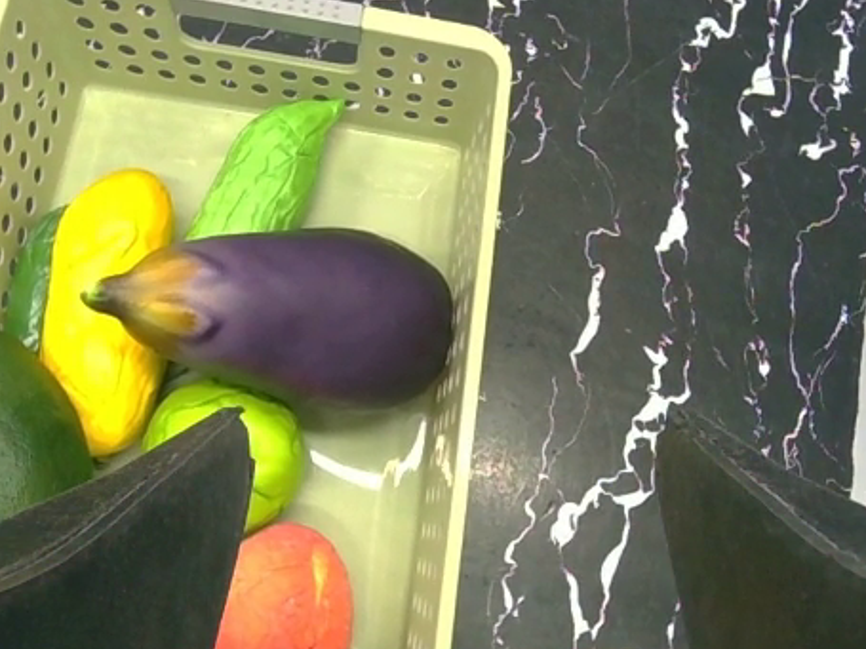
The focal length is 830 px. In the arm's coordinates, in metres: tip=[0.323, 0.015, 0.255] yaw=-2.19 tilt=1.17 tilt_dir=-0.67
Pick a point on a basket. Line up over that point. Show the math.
Basket: at (105, 90)
Where the gripper would land: (386, 506)
Gap right in the picture: about -0.142 m
Gap up in the picture: about 0.197 m
Picture right, in the arm's axes = (cos(yaw), sin(yaw)) = (cos(-2.19), sin(-2.19)) = (-0.580, -0.814)
Picture up, in the arm's axes = (-sin(yaw), cos(yaw)) = (0.814, -0.580)
Move = gap right * picture right + gap up * picture up = -0.142 * (-0.580, -0.814) + 0.197 * (0.814, -0.580) = (0.243, 0.001) m
Goal = tip + move = (0.323, 0.015) + (0.243, 0.001) = (0.566, 0.016) m
Distance to move = sqrt(0.243^2 + 0.001^2) = 0.243 m
Lined up already (within 0.02 m)? 0.243 >= 0.02, so no
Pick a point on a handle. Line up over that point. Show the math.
Handle: at (227, 2)
Where the gripper would land: (386, 506)
Gap right in the picture: about -0.073 m
Gap up in the picture: about 0.196 m
Picture right, in the arm's axes = (cos(yaw), sin(yaw)) = (cos(-2.19), sin(-2.19)) = (-0.580, -0.814)
Picture up, in the arm's axes = (-sin(yaw), cos(yaw)) = (0.814, -0.580)
Move = gap right * picture right + gap up * picture up = -0.073 * (-0.580, -0.814) + 0.196 * (0.814, -0.580) = (0.202, -0.054) m
Goal = tip + move = (0.323, 0.015) + (0.202, -0.054) = (0.525, -0.039) m
Distance to move = sqrt(0.202^2 + (-0.054)^2) = 0.209 m
Lined up already (within 0.02 m)? 0.209 >= 0.02, so no
